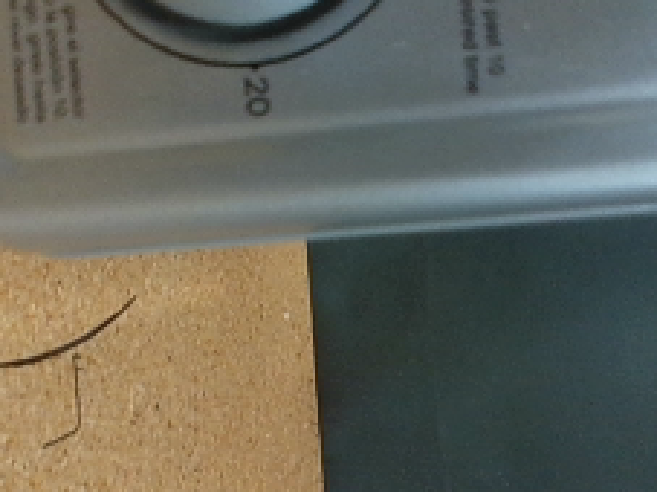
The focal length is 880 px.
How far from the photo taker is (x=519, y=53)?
9.3cm

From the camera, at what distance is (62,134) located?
0.103 meters

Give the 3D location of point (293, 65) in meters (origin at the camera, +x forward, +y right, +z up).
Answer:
(0.097, -0.004, 0.020)

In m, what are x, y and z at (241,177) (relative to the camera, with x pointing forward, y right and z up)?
(0.098, -0.010, 0.008)

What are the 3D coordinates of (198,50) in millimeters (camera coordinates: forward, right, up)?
(100, -14, 22)

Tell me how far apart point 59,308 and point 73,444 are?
0.040m

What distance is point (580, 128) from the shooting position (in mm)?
92

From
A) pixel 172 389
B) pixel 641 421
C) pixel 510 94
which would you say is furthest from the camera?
pixel 641 421

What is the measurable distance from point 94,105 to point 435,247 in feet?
1.217

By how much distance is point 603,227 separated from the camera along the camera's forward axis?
436mm

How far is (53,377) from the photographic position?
25.4 centimetres

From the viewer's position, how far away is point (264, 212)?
99 millimetres

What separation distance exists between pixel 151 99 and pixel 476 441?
1.270ft

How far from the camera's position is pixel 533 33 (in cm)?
9.3

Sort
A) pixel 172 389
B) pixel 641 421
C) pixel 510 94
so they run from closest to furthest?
1. pixel 510 94
2. pixel 172 389
3. pixel 641 421

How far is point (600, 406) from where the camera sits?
0.434 m

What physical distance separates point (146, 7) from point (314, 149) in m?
0.025

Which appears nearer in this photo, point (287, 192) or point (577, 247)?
point (287, 192)

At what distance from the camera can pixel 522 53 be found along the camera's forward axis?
9.3 cm

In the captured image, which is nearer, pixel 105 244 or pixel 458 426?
pixel 105 244

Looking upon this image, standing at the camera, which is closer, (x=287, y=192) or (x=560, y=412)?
(x=287, y=192)

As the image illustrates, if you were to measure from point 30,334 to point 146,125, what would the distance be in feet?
0.532
